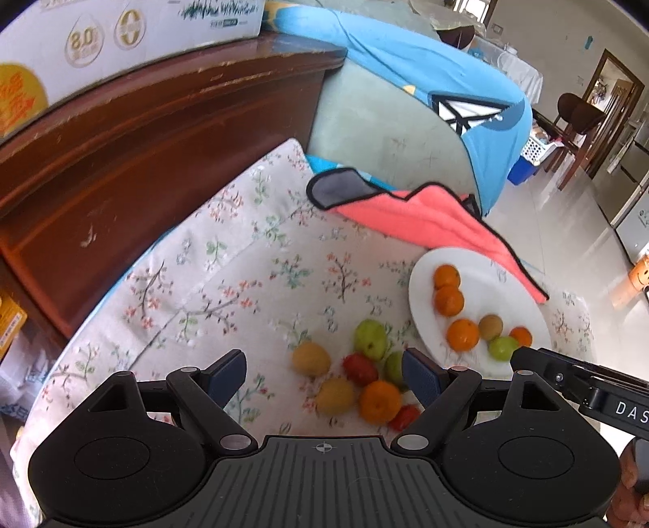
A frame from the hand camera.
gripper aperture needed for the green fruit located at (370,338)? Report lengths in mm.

30 mm

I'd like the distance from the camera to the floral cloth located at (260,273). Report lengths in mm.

287 mm

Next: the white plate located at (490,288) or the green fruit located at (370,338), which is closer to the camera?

the green fruit

